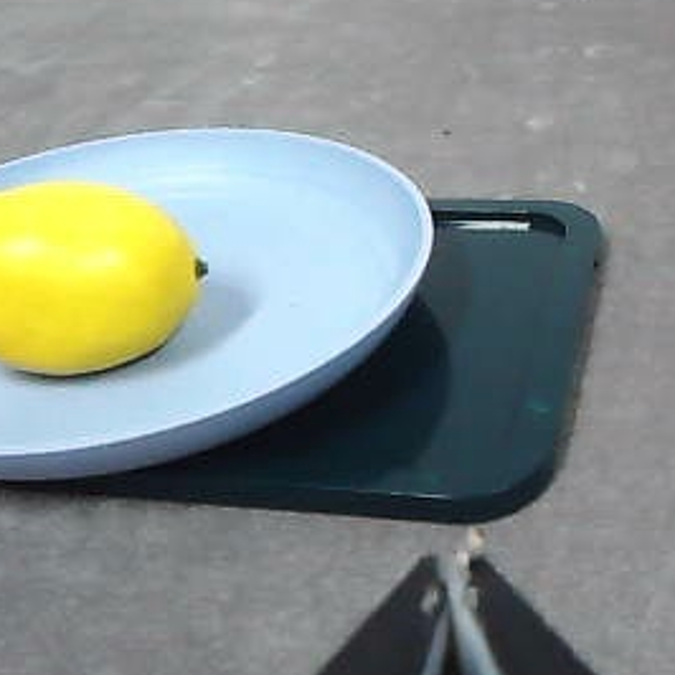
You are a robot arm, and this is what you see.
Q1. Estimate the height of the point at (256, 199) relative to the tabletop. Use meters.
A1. 0.016m.

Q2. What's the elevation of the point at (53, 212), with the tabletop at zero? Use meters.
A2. 0.061m.

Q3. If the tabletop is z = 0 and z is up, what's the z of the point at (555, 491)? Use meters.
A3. 0.000m.

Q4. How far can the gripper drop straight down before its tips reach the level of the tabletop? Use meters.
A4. 0.111m.

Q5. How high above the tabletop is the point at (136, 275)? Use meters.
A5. 0.045m.

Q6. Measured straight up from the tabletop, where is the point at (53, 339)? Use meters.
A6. 0.033m.

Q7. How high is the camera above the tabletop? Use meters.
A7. 0.207m.

